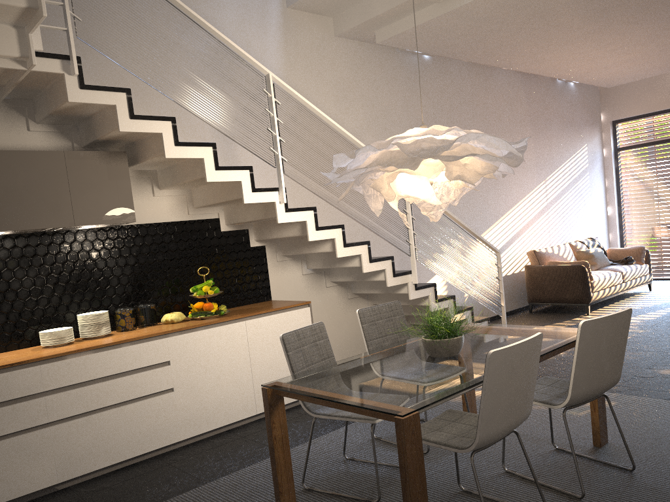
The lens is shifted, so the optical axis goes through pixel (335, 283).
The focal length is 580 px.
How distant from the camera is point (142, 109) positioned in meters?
4.78

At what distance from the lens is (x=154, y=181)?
4.82 metres

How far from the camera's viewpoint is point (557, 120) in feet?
30.8

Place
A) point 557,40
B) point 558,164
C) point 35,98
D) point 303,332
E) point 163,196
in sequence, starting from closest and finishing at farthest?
point 303,332 < point 35,98 < point 163,196 < point 557,40 < point 558,164

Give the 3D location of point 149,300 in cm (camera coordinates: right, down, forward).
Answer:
(-153, 14, 478)

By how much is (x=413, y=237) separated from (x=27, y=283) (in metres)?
3.33

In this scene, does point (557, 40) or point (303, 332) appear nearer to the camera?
point (303, 332)

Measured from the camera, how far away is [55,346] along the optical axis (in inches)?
161

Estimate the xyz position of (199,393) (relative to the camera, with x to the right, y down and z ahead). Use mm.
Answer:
(-1032, 848, 4424)

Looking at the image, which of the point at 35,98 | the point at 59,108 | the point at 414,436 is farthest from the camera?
the point at 35,98

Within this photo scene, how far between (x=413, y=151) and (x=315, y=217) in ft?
6.87

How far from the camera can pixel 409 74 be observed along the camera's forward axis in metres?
6.99

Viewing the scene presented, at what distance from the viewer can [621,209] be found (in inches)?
415

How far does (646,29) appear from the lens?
22.1 feet

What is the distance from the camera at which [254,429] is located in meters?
4.57

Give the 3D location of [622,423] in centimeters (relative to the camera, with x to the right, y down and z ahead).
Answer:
(190, 93, 383)

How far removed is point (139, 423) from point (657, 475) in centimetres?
326

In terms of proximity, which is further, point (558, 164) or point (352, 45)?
point (558, 164)

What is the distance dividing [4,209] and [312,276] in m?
2.94

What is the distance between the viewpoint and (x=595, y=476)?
3.13m

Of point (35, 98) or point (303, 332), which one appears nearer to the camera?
point (303, 332)

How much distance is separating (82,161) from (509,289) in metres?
6.17

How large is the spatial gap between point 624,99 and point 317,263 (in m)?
7.47
